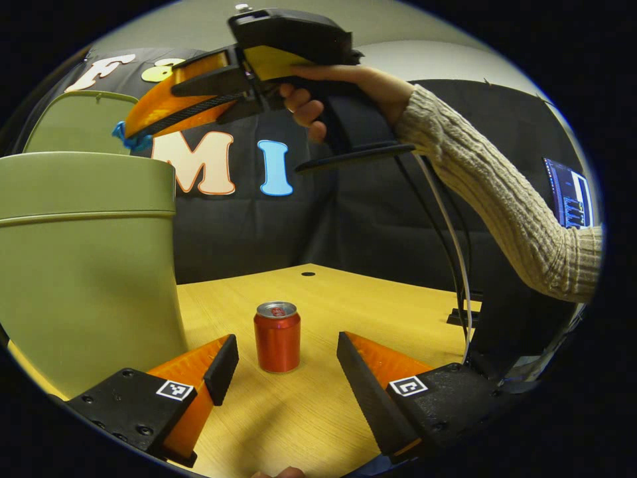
Length of the straight line joining the tabletop at (x=366, y=302) and the spot at pixel (x=328, y=370)?
a: 29.4 centimeters b: 54.8 centimeters
a: 29.4 centimeters

How far away does the spot at pixel (x=199, y=237) sit from the point where this was shot?
a: 113.7 centimeters b: 64.0 centimeters
b: 64.0 centimeters

distance camera the tabletop at (x=366, y=302)
a: 50.7 centimeters b: 103.1 centimeters
a: 50.7 centimeters

Based on this photo, what's the distance between the spot at pixel (x=199, y=239) and the spot at pixel (x=199, y=237)? [centimeters]
0.8 centimeters.

Depth estimate for the spot at pixel (x=281, y=336), please.
a: 13.2 centimeters b: 20.8 centimeters
b: 20.8 centimeters

How far is it from the spot at pixel (x=265, y=308) over to the spot at pixel (x=137, y=188)?
a: 37.4 centimeters b: 19.4 centimeters
b: 19.4 centimeters

